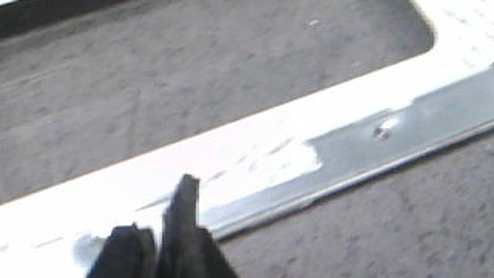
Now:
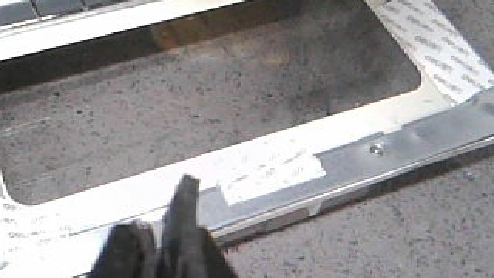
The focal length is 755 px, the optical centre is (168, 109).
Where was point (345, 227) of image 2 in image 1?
[343, 219]
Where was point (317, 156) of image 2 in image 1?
[309, 144]
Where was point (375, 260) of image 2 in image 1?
[380, 259]
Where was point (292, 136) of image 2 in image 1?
[279, 117]
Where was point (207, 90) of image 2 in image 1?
[177, 50]
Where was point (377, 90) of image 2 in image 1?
[380, 44]
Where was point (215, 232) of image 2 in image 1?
hidden
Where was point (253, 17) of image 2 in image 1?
out of view
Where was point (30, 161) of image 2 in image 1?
out of view
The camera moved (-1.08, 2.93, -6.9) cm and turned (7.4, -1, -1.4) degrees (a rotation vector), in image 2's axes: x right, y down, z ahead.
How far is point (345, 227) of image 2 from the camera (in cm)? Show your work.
Same point in image 1: (343, 219)
Lens distortion: small
Without the rotation = (343, 219) rotated by (-7.4, 1, 1.4) degrees = (358, 326)
Shift in y = 326 − 227 = 99 px
Pixels from centre = 326 − 109 = 217 px
Depth = (focal length × move down − pixels from centre × move ahead) / shift = (755 × 2.93 − 217 × (-6.9)) / 99 = (2212.15 − (-1497.3)) / 99 = 3709.45 / 99 = 37.5 cm
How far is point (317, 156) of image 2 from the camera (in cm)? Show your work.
Same point in image 1: (309, 144)
Lens distortion: small
Without the rotation = (309, 144) rotated by (-7.4, 1, 1.4) degrees = (323, 247)
Shift in y = 247 − 156 = 91 px
Pixels from centre = 247 − 109 = 138 px
Depth = (focal length × move down − pixels from centre × move ahead) / shift = (755 × 2.93 − 138 × (-6.9)) / 91 = (2212.15 − (-952.2)) / 91 = 3164.35 / 91 = 34.8 cm
